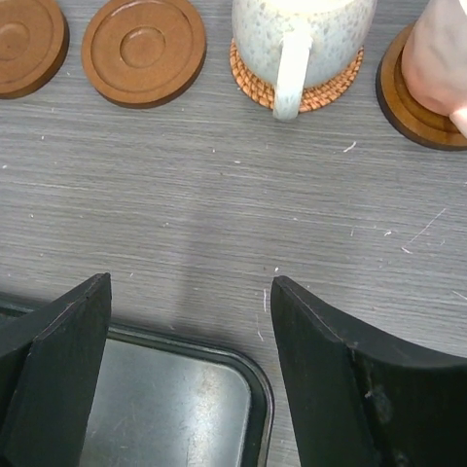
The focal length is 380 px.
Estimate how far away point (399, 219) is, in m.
0.28
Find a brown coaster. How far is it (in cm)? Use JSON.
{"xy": [143, 46], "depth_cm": 32.9}
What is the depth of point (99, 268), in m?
0.31
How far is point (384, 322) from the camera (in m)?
0.27
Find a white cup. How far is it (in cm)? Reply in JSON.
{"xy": [296, 44], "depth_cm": 22.6}
